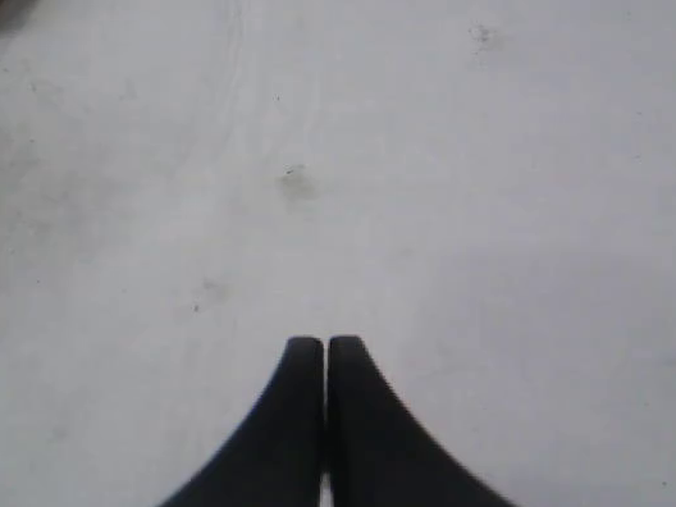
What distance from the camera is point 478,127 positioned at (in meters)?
0.30

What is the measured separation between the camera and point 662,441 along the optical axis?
0.21m

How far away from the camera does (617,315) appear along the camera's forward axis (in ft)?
0.78

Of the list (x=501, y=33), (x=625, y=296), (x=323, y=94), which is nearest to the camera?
(x=625, y=296)

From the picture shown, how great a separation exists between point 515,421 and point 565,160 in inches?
5.20

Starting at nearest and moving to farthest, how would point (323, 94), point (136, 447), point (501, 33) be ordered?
point (136, 447) → point (323, 94) → point (501, 33)

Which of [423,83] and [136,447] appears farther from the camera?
[423,83]

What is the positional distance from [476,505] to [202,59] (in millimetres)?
304

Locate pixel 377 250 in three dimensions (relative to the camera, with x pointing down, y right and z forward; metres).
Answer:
(-0.001, 0.016, 0.255)

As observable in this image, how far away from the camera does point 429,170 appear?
0.28 m

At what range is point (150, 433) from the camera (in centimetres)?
20.8

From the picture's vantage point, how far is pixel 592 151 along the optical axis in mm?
293

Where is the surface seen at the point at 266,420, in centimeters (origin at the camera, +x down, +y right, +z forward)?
(2.2, -1.0, 8.6)

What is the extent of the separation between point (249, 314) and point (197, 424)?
44mm

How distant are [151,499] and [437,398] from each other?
0.10 meters

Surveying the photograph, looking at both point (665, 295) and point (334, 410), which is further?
point (665, 295)

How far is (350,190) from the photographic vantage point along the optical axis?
0.27 meters

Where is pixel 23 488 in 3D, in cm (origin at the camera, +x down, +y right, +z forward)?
(7.2, -9.6, 19.7)

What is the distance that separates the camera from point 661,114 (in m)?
0.31

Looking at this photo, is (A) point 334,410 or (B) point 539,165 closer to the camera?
(A) point 334,410

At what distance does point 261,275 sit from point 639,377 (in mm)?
140

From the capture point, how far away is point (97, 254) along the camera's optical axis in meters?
0.25

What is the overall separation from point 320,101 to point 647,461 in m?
0.20
